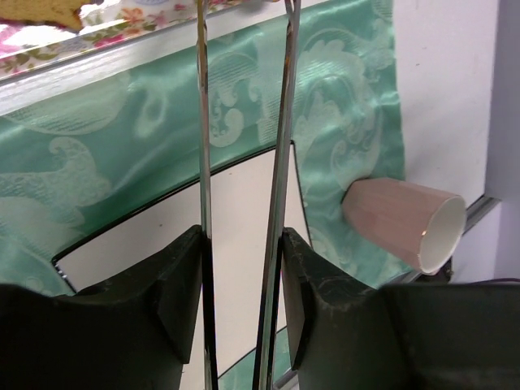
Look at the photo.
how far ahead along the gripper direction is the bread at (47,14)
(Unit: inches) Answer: About 4.4 inches
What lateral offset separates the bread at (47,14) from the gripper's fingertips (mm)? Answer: Left by 112 millimeters
